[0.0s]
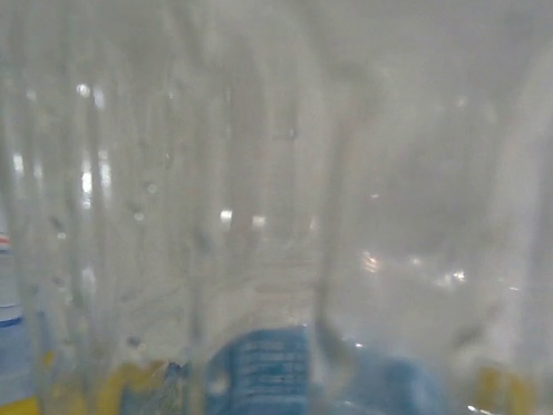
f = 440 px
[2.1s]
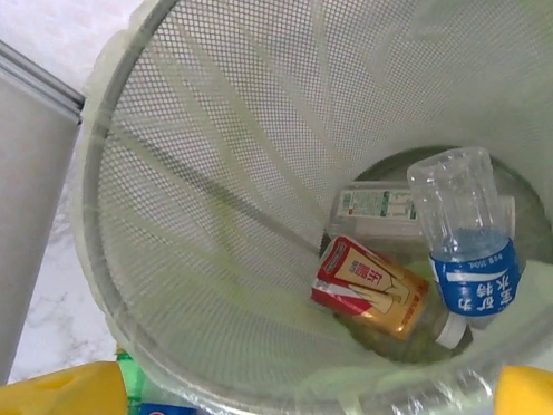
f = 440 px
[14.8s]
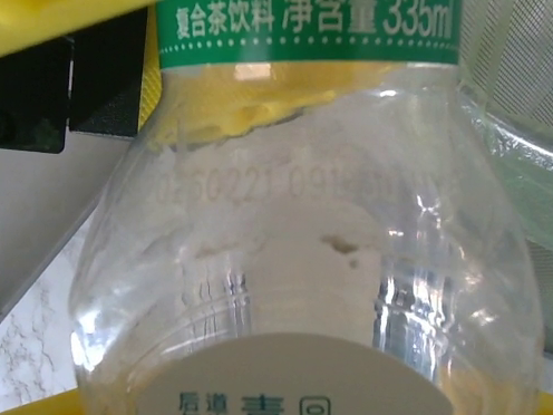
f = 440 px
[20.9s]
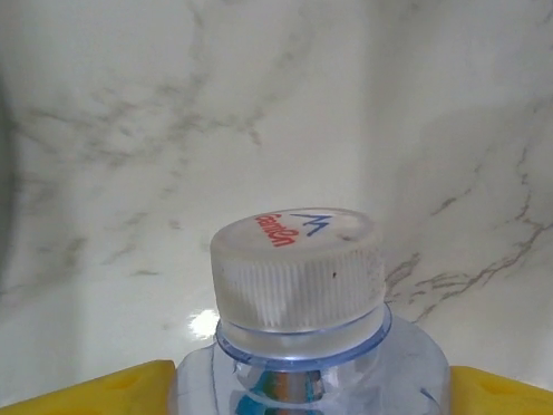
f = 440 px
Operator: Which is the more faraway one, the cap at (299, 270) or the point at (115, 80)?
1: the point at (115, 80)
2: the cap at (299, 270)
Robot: 1
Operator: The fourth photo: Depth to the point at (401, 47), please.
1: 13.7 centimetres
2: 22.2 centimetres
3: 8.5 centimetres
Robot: 1
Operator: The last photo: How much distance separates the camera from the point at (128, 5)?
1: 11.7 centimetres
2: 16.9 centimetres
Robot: 2
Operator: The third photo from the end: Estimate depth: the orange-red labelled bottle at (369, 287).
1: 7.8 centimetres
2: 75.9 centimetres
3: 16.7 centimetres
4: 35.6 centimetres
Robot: 4
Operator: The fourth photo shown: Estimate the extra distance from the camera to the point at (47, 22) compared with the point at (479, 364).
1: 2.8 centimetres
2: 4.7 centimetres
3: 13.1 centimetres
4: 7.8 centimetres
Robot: 2
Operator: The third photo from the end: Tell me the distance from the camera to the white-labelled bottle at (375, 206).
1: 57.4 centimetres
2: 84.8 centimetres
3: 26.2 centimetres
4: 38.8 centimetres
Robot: 4
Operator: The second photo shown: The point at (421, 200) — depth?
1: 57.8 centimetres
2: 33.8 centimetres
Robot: 2
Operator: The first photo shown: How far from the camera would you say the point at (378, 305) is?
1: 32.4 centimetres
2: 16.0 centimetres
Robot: 2
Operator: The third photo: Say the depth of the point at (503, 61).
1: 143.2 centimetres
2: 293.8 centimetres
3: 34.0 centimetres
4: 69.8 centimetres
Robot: 3
